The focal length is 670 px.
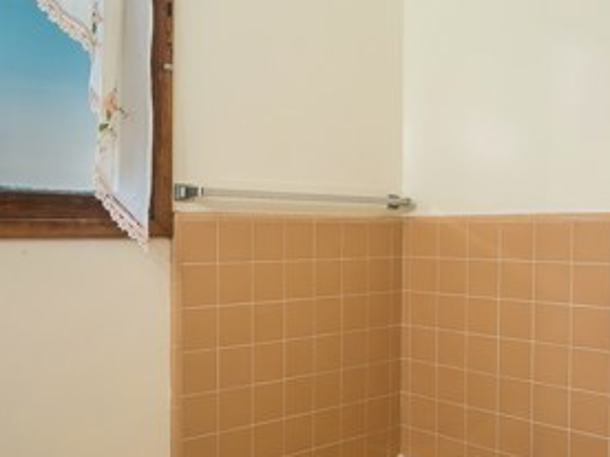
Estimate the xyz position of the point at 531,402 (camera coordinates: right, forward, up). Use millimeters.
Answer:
(637, 1917, -495)

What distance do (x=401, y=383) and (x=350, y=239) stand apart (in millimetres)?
542

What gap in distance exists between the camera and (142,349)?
1.68 meters

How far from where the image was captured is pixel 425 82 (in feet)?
7.26

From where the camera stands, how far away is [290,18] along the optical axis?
1984mm

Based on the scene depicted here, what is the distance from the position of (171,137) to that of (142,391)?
0.65m

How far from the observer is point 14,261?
1.48 m

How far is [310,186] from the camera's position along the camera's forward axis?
6.66 feet

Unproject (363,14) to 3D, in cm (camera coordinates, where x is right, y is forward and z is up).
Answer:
(18, 217, 68)

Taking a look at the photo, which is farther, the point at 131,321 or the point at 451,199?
the point at 451,199

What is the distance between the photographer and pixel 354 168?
84.3 inches

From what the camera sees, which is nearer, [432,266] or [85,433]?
[85,433]

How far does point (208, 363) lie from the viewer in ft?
5.83

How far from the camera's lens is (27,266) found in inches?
58.8

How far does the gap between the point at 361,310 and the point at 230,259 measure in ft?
1.74

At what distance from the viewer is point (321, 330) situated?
2.03 m

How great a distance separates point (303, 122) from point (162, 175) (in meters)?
0.51

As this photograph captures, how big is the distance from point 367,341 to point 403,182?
547 millimetres

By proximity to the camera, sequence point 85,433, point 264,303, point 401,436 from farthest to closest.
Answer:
point 401,436 > point 264,303 > point 85,433

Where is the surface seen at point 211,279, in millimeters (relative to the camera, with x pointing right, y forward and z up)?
(-252, 1774, -136)

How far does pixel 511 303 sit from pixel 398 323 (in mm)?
420

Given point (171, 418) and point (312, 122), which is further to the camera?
point (312, 122)

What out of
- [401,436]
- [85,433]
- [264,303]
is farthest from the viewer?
[401,436]
